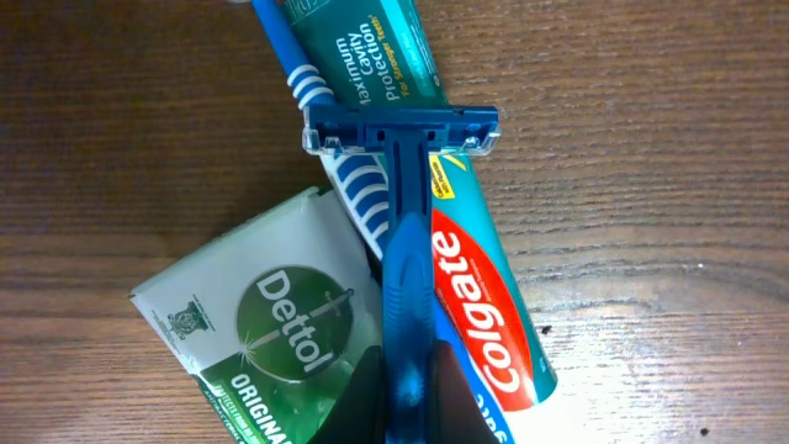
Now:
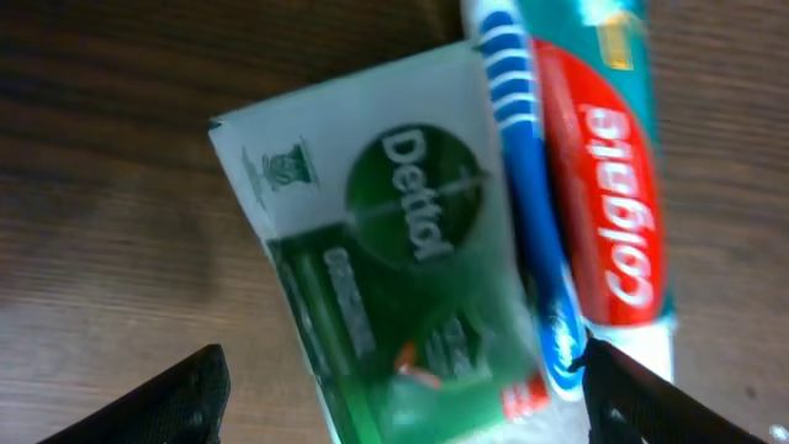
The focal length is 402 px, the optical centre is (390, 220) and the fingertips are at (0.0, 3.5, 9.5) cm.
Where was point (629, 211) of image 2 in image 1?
[484, 313]
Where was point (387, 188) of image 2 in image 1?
[269, 320]
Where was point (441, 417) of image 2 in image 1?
out of view
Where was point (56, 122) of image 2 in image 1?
[41, 300]
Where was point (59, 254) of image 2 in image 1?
[65, 397]
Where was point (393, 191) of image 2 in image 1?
[275, 322]
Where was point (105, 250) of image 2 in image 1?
[97, 389]
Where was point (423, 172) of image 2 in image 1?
[294, 303]
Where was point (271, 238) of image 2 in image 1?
[192, 373]
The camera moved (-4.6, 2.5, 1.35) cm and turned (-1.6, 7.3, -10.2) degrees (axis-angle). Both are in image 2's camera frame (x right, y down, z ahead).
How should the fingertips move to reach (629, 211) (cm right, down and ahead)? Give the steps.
Match in image 1: (484, 313)
Lens distortion: small
With the camera's turn undone = (484, 313) rotated by (1.6, -7.3, 10.2) degrees = (415, 310)
Shift in x = 415 − 629 = -214 px
Pixels from centre = 415 − 390 = 25 px
Depth = (focal length × move right − pixels from centre × move ahead) ÷ shift = (402 × (-4.6) − 25 × 1.35) ÷ (-214) = (-1849.2 − 33.75) ÷ (-214) = -1882.95 ÷ (-214) = 8.8 cm
Right of the camera = (x − centre x) × depth ÷ focal length = (629 − 390) × 8.8 ÷ 402 = 5.2 cm
Down from the camera = (y − centre y) × depth ÷ focal length = (211 − 220) × 8.8 ÷ 402 = -0.2 cm
Offset = (right, down, depth) − fingertips = (5.2, -0.2, 8.8) − (0.0, 3.5, 9.5) = (5.2, -3.7, -0.7) cm
Is that point where the fingertips would close? no
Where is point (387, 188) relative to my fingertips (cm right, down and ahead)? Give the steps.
Match in image 1: (269, 320)
Lens distortion: small
With the camera's turn undone = (269, 320) rotated by (1.6, -7.3, 10.2) degrees = (196, 284)
Shift in x = 196 − 387 = -191 px
Pixels from centre = 196 − 390 = -194 px
Depth = (focal length × move right − pixels from centre × move ahead) ÷ shift = (402 × (-4.6) − (-194) × 1.35) ÷ (-191) = (-1849.2 − (-261.9)) ÷ (-191) = -1587.3 ÷ (-191) = 8.3 cm
Right of the camera = (x − centre x) × depth ÷ focal length = (387 − 390) × 8.3 ÷ 402 = -0.1 cm
Down from the camera = (y − centre y) × depth ÷ focal length = (188 − 220) × 8.3 ÷ 402 = -0.7 cm
Offset = (right, down, depth) − fingertips = (-0.1, -0.7, 8.3) − (0.0, 3.5, 9.5) = (-0.1, -4.2, -1.2) cm
Is that point where the fingertips would close? no
